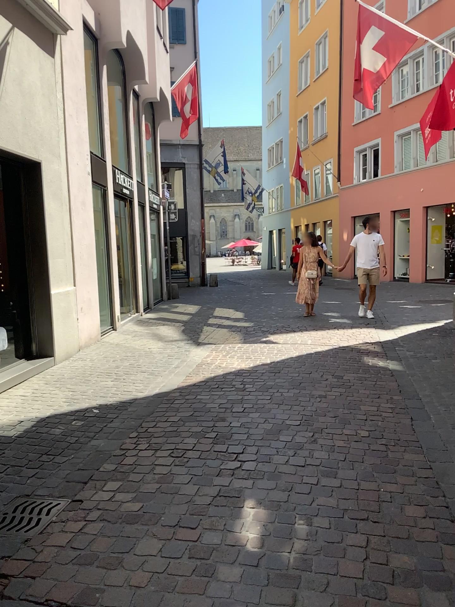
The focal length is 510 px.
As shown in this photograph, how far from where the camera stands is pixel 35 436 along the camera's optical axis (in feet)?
12.2

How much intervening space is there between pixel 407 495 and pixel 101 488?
1.71 metres

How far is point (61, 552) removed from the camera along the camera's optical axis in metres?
2.31

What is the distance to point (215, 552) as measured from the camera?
224 centimetres

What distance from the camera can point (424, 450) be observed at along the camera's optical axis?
3.34 m

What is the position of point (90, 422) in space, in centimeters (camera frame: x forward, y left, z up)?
(402, 110, -96)

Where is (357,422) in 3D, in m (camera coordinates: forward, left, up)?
(3.84, -0.98, -0.91)

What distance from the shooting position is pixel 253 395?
4.54 m

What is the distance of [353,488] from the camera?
9.23 feet

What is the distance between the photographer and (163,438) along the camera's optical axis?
3623 millimetres

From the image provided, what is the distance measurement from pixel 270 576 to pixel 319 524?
0.47 m

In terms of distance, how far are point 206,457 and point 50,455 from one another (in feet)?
3.53

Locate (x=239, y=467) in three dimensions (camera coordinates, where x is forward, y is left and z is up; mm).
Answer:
(3104, -67, -1015)

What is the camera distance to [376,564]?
215 cm

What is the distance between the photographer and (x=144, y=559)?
7.25 feet
